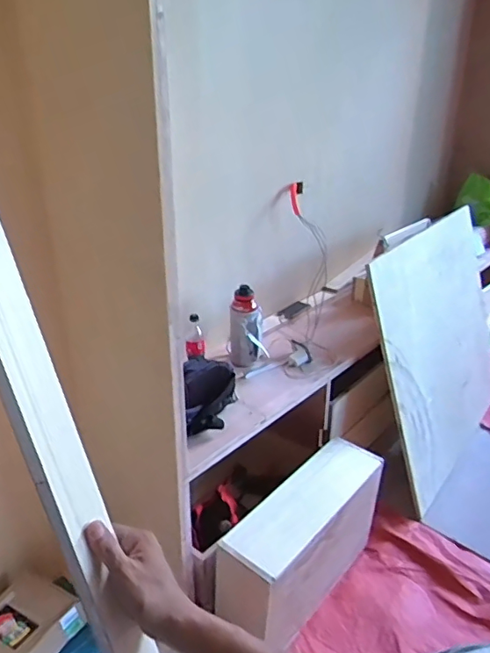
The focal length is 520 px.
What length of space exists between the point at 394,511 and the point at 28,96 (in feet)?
6.009

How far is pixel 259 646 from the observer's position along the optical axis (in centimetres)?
47.7

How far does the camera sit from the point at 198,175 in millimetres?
1898

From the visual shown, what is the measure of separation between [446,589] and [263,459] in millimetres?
725

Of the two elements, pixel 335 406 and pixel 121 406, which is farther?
pixel 335 406

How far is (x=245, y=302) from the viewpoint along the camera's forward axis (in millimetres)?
1682

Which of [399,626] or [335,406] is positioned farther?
[335,406]

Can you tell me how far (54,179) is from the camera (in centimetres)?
127.8

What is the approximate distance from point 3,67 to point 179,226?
0.835 meters

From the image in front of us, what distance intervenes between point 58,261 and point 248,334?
0.635 metres

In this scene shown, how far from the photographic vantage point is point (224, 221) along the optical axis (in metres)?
1.994

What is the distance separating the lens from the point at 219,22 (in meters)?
1.623

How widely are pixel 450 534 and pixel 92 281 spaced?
162.9 centimetres

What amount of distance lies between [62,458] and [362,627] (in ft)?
4.779

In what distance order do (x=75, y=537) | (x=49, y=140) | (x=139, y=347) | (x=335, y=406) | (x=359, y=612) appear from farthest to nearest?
(x=335, y=406) > (x=359, y=612) > (x=139, y=347) > (x=49, y=140) > (x=75, y=537)

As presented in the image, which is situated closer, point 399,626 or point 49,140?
point 49,140

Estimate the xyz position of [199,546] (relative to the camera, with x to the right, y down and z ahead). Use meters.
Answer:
(-0.136, 0.662, 1.573)

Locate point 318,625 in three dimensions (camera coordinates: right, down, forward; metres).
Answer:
(0.223, 0.910, 1.590)

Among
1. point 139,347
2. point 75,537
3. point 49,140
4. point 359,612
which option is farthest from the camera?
point 359,612

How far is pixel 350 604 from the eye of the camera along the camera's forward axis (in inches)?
63.86

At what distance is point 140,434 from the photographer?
1547 mm

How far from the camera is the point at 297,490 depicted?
156.3cm

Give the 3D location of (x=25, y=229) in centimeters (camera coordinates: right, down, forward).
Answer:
(-56.4, -24.9, 133.9)
